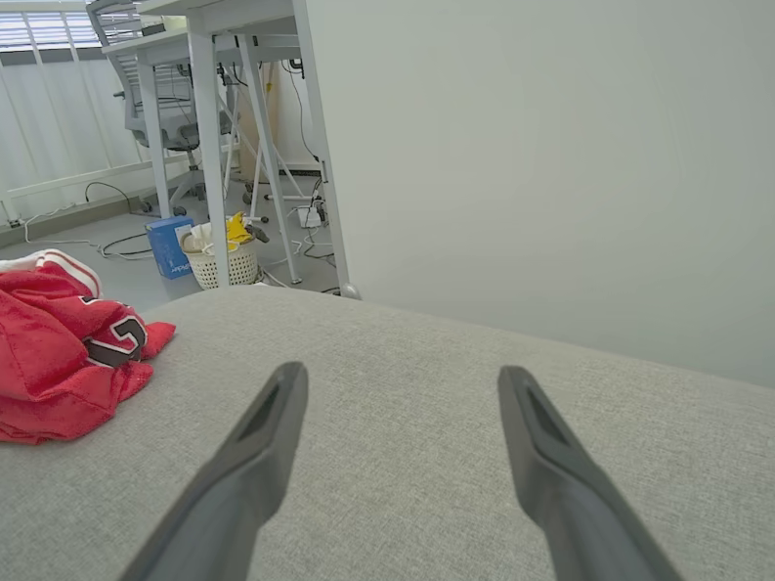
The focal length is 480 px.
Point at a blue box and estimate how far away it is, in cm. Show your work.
Location: (163, 229)
Edges: (167, 219), (181, 275)
Size in pixels = sqrt((181 - 167)^2 + (275 - 219)^2) = 58 px
Physical size: about 20.8 cm
Distance = focal length * physical size / size in pixels = 480 * 20.8 / 58 = 172.1 cm
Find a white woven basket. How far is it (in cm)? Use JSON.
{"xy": [197, 255], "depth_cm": 157.9}
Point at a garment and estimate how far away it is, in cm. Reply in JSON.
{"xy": [32, 368], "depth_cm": 30.1}
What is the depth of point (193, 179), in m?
2.798
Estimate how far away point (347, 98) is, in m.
0.684
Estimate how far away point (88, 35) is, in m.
2.583
